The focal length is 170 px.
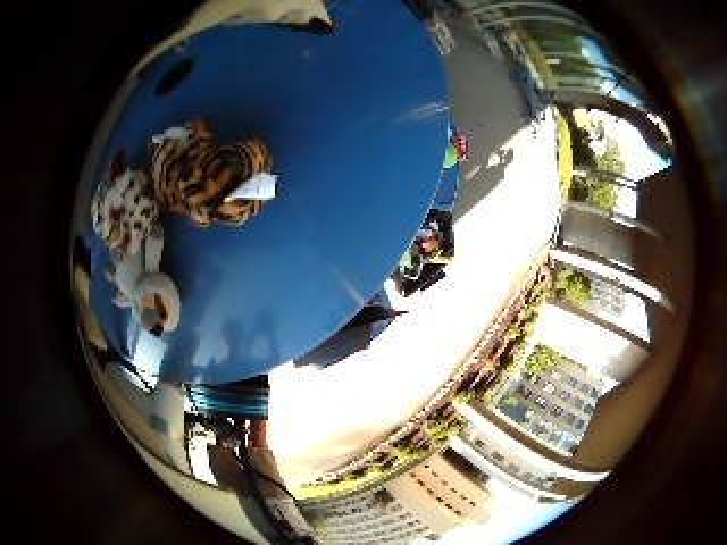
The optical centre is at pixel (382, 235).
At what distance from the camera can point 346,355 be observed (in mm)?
694

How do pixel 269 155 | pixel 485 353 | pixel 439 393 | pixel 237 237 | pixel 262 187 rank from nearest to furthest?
1. pixel 262 187
2. pixel 269 155
3. pixel 237 237
4. pixel 439 393
5. pixel 485 353

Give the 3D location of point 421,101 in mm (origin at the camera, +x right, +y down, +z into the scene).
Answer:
(80, -290, 256)

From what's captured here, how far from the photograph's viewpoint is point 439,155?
1.044 ft

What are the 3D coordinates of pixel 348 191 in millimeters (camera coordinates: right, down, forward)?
(-47, -88, 245)

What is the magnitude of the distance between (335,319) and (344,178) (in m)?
0.239

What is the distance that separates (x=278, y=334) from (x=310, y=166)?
10.52 inches

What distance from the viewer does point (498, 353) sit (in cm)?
380.1

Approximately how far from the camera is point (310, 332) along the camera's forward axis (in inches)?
10.70

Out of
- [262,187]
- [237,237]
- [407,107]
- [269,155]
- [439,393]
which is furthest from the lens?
[439,393]

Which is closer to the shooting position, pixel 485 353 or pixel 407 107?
pixel 407 107

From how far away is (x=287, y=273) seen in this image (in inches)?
8.98

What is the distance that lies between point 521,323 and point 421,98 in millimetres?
6503

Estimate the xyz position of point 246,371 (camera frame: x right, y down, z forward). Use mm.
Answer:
(-250, 225, 216)

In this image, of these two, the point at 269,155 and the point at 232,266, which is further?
the point at 232,266

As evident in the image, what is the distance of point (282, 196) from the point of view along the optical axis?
198mm

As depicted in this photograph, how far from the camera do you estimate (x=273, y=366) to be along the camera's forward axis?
246mm

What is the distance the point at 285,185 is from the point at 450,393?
17.274 ft

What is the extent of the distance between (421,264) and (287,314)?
94.0 centimetres

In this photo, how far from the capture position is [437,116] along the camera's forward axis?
11.27 inches

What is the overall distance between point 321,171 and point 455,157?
2.044 ft

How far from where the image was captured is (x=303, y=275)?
0.795 ft

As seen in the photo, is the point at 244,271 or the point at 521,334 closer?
the point at 244,271
